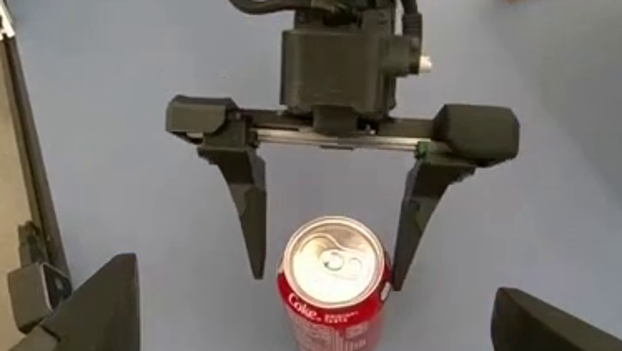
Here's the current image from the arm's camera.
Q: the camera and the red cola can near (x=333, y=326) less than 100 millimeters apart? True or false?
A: False.
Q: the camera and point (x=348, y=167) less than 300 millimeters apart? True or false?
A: False.
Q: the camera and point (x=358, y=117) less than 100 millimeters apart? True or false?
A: False.
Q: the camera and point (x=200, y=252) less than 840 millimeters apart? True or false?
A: True.
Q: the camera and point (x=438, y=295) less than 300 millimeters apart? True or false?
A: False.
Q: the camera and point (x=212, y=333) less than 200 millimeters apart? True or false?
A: False.
